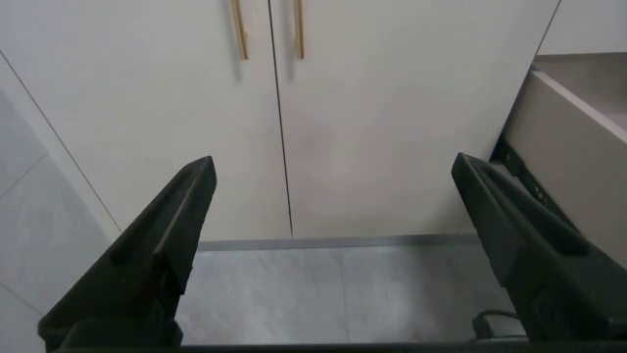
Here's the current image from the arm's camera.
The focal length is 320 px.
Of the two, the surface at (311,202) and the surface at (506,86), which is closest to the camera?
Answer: The surface at (506,86).
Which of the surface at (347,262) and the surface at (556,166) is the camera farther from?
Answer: The surface at (347,262), it's more distant.
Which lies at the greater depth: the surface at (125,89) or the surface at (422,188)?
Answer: The surface at (422,188) is further.
